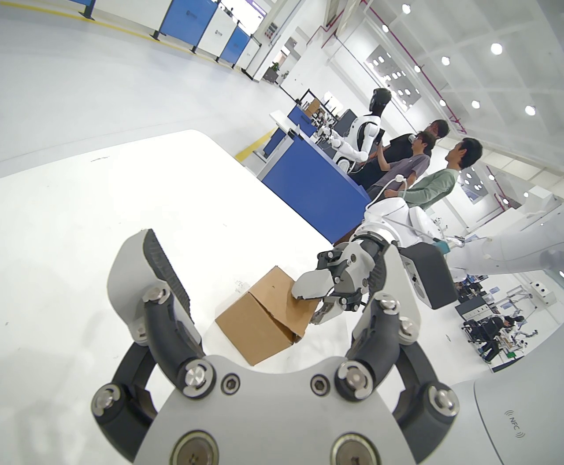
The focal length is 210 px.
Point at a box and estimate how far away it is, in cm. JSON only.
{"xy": [267, 320], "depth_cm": 24.5}
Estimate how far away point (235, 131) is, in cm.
297.8
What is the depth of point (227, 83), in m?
4.279
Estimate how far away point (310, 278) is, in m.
0.266
